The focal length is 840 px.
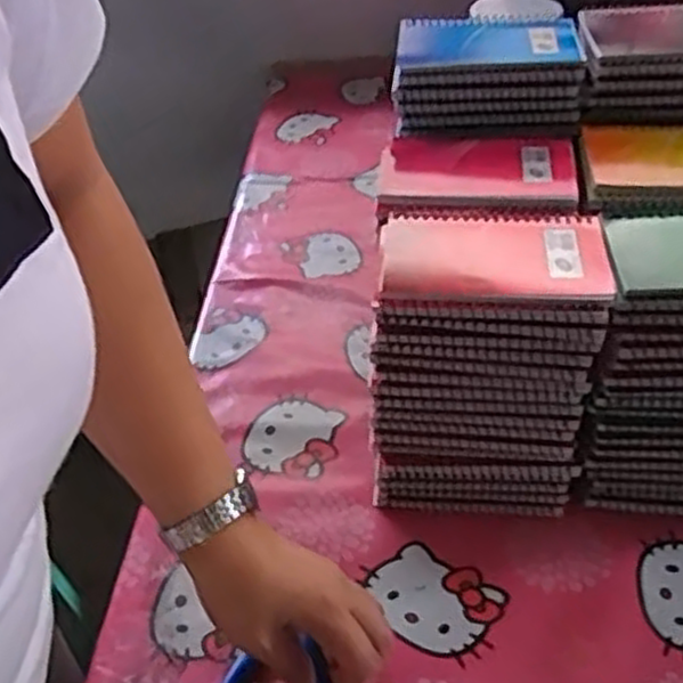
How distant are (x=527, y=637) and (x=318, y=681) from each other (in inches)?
5.32

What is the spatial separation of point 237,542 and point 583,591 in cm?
23.7

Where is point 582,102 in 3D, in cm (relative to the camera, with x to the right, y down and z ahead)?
(17.9, -17.8, 63.3)

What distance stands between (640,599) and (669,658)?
0.04 m

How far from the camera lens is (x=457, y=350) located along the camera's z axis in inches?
20.06

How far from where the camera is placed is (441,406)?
0.54 metres

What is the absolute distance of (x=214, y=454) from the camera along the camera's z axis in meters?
0.48

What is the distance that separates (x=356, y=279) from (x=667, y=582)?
1.284ft

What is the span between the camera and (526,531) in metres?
0.59

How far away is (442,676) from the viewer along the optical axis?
51.6 centimetres

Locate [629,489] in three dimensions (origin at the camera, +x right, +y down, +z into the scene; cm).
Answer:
(19.9, 10.3, 59.0)

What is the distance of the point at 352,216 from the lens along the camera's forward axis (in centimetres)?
90.5

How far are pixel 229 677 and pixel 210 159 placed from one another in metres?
0.83

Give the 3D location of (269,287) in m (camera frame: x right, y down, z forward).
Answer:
(-0.069, -0.051, 0.804)

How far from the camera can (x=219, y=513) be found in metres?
0.48

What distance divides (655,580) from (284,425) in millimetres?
291

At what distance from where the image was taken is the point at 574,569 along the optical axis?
22.33 inches

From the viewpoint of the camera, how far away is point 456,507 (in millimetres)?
605
